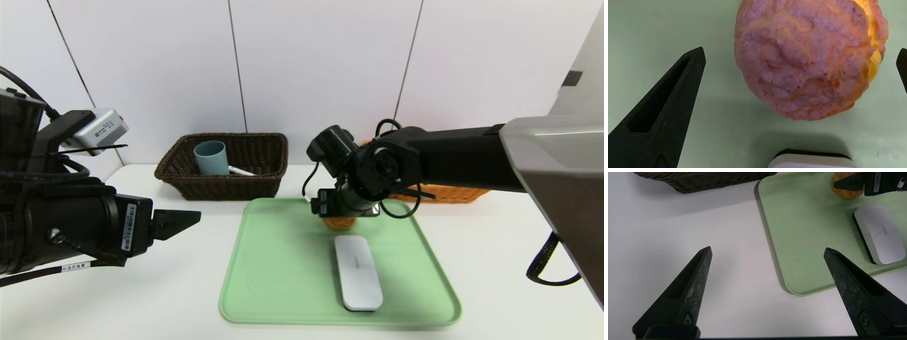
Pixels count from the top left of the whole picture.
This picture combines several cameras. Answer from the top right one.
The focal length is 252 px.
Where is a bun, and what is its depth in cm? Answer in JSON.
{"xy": [809, 39], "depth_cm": 9.1}
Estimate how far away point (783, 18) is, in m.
0.094
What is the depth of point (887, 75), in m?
0.150
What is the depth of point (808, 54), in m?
0.092
